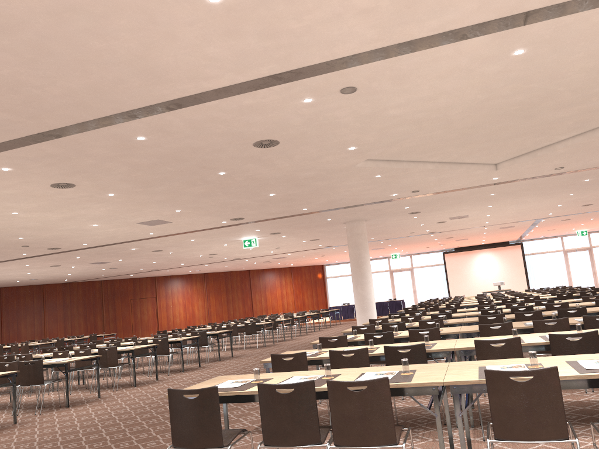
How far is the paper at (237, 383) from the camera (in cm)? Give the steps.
Edges: (217, 385), (251, 382)
Physical span ≈ 30.3 cm
Span in the image = √((251 − 217)² + (385 − 382)²) = 34 px
Focal length ≈ 520 px
Distance = focal length × physical span / span in the image = 520 × 30.3 / 34 = 463.4 cm
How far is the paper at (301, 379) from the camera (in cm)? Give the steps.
Edges: (281, 382), (323, 377)
Physical span ≈ 35.9 cm
Span in the image = √((323 − 281)² + (382 − 377)²) = 42 px
Distance = focal length × physical span / span in the image = 520 × 35.9 / 42 = 444.5 cm
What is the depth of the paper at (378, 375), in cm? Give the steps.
Edges: (355, 379), (397, 371)
Physical span ≈ 34.9 cm
Span in the image = √((397 − 355)² + (379 − 371)²) = 43 px
Distance = focal length × physical span / span in the image = 520 × 34.9 / 43 = 422.0 cm
